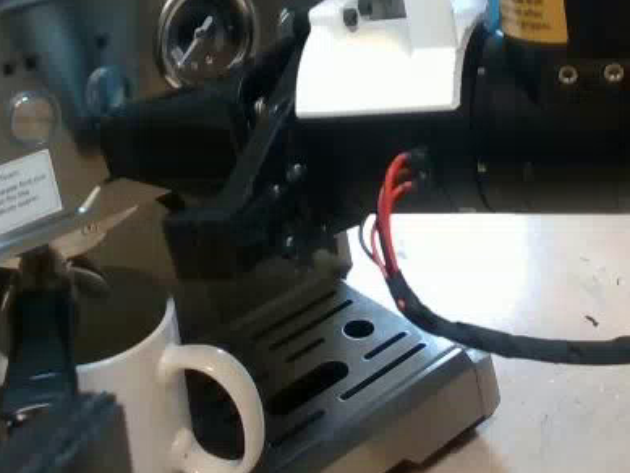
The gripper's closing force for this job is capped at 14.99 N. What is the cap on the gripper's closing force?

14.99 N

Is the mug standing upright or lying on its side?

The mug is standing upright.

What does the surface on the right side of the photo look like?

It is a pale, flat surface with a few small dark marks on it.

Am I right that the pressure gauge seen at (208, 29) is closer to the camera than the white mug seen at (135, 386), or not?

yes

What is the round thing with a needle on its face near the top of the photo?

A pressure gauge.

